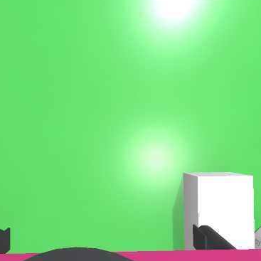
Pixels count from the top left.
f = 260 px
How far left or right of the fingertips is the block?
A. left: 8.7 cm B. right: 8.7 cm
B. right: 8.7 cm
Along the approach direction, how far is the block past the fingertips?
A. 2.3 cm B. 0.5 cm C. 1.1 cm D. 5.0 cm
D. 5.0 cm
